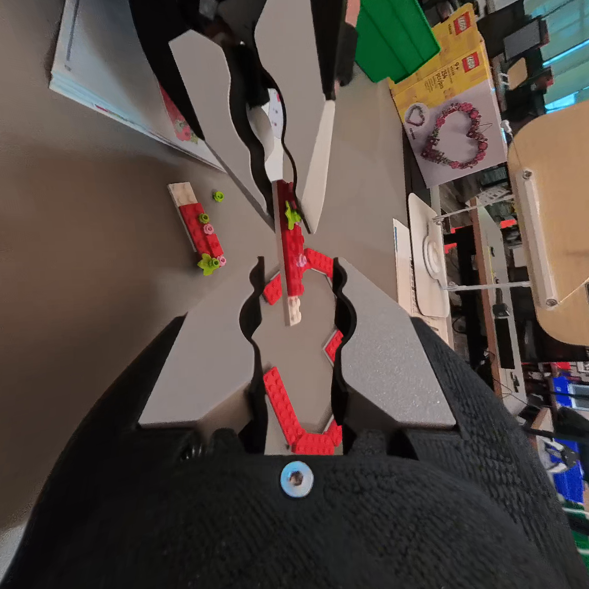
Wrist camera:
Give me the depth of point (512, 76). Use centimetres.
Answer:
around 358.8 cm
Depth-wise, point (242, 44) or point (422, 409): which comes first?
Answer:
point (422, 409)
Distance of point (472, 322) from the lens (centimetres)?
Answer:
around 160.3 cm
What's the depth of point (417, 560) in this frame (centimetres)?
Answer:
around 4.2 cm
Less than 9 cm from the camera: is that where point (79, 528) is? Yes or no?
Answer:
yes
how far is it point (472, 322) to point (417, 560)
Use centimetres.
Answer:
around 186.1 cm
